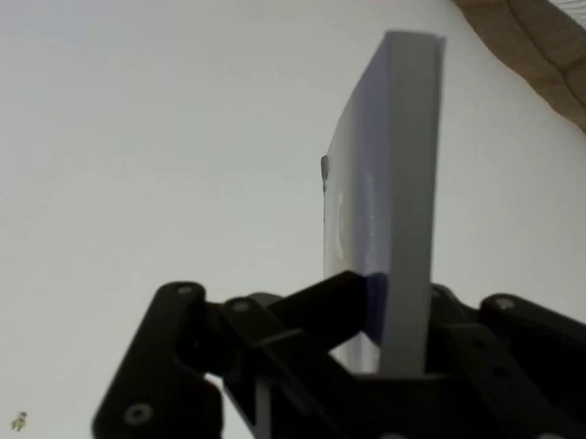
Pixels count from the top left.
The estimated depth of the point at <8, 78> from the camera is 25.5 inches.
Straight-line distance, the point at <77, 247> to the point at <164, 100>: 11.5 inches.
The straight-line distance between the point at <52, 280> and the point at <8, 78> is 13.1 inches.
